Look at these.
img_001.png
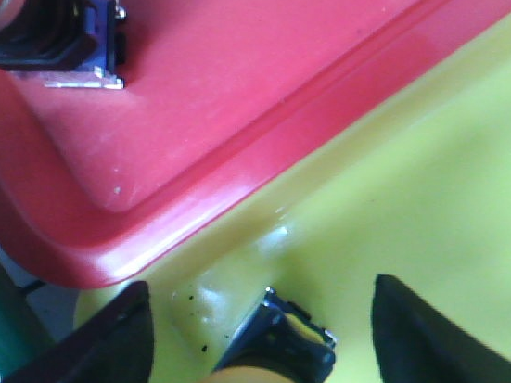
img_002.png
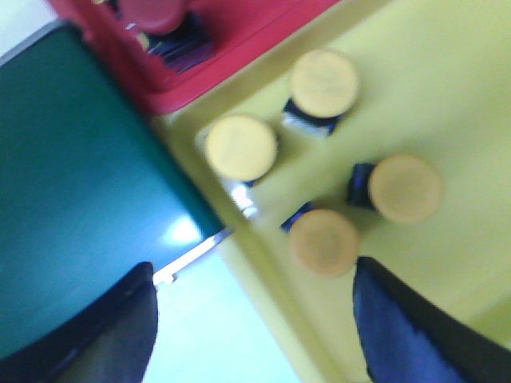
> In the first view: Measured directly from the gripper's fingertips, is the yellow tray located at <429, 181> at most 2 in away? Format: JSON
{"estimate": false}
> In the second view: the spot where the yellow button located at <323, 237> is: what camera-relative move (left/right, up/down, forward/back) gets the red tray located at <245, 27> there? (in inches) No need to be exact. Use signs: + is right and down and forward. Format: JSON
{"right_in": 2, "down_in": 6, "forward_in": -3}
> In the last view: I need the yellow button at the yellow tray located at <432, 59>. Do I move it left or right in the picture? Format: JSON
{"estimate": "right"}
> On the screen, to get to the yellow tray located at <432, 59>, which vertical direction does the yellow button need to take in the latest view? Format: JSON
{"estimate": "up"}
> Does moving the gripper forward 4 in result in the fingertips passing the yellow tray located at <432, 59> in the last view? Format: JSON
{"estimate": false}
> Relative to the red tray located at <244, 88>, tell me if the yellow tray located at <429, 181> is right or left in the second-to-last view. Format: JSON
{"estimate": "right"}
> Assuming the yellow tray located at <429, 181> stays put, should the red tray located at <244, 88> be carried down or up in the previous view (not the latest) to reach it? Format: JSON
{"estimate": "down"}
